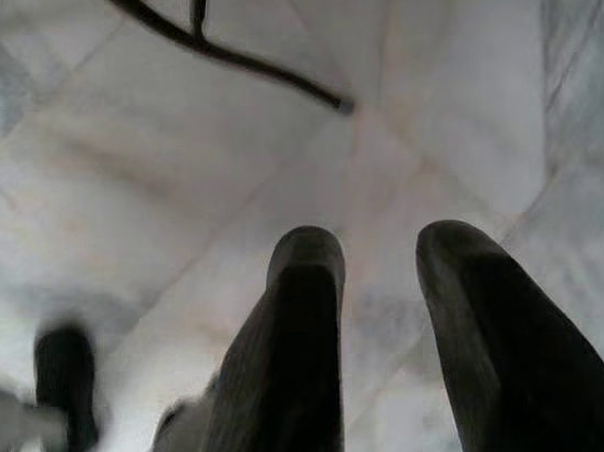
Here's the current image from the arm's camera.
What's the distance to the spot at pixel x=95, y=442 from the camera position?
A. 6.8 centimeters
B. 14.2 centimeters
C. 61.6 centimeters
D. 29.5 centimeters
C. 61.6 centimeters
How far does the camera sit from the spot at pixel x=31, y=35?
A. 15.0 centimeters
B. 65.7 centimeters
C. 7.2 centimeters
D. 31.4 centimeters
B. 65.7 centimeters
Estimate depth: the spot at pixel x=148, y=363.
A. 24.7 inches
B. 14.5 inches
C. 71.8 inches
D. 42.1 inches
A. 24.7 inches
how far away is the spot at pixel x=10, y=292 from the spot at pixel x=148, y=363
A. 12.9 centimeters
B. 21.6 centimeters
B. 21.6 centimeters
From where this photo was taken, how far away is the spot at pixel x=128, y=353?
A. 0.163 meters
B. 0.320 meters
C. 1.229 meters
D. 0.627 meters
D. 0.627 meters
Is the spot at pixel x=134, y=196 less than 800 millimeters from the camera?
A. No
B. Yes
B. Yes
